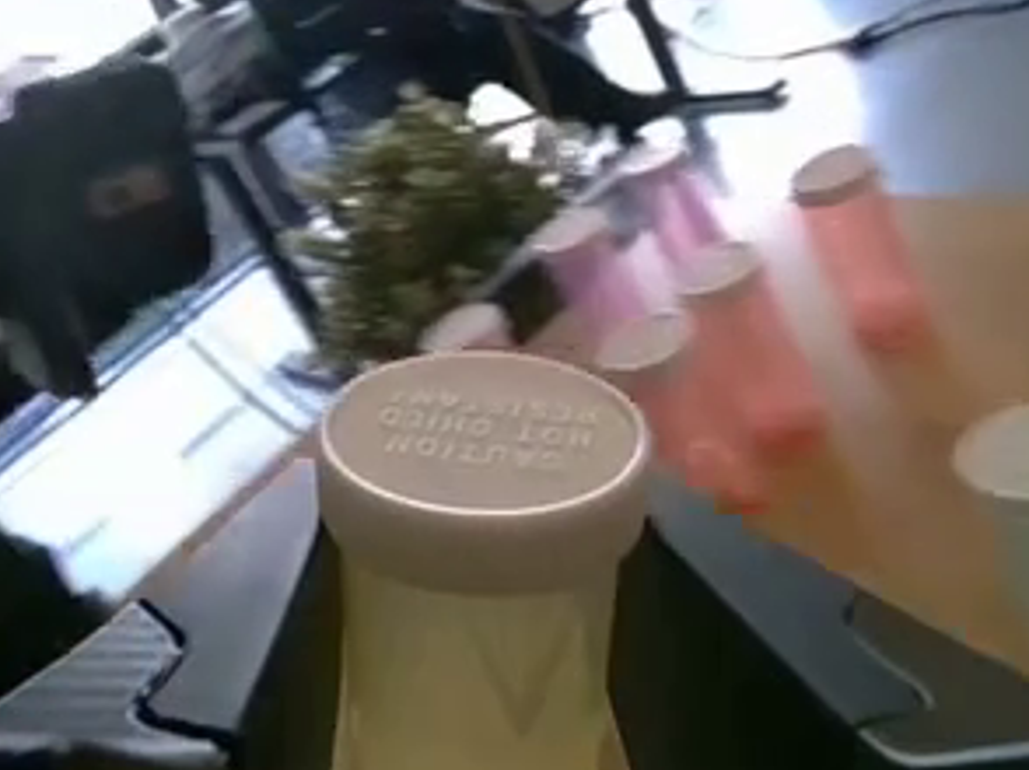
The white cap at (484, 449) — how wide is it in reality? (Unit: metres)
about 0.024 metres
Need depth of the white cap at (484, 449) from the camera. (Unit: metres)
about 0.086 metres
